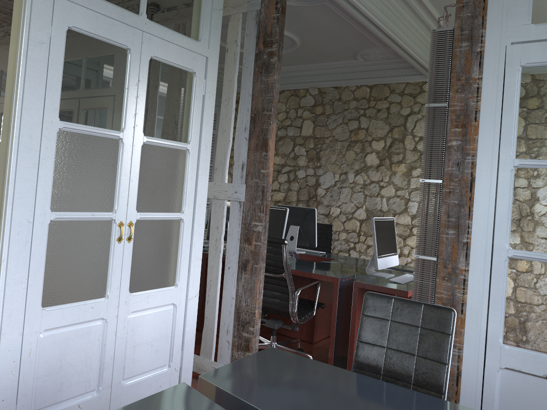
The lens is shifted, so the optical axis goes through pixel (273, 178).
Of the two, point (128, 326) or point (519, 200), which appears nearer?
point (519, 200)

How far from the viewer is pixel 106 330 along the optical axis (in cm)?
250

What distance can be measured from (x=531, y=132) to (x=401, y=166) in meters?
3.37

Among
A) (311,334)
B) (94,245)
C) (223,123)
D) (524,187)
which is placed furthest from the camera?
(311,334)

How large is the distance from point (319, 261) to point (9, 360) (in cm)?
320

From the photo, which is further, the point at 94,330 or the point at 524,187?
the point at 94,330

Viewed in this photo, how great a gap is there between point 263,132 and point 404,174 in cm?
288

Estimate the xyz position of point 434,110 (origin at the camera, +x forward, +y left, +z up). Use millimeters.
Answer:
(2484, -843, 359)

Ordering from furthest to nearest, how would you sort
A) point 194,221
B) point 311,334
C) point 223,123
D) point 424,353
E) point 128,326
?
point 311,334
point 223,123
point 194,221
point 128,326
point 424,353

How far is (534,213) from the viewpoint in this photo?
7.22ft

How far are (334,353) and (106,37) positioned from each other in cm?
275

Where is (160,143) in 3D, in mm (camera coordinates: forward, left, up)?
(2738, 654, 204)

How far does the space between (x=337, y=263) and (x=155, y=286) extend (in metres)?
2.08

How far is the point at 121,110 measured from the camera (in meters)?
2.52

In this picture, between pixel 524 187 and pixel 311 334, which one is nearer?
pixel 524 187

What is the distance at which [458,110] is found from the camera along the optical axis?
2.40 meters

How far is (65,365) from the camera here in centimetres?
232

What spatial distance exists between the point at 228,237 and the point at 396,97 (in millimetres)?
3278

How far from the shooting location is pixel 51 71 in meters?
2.17

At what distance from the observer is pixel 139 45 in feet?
8.44

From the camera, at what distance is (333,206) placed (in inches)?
238

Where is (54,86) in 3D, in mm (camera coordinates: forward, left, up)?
(2187, 1011, 427)

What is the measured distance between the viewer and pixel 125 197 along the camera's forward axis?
8.37 feet
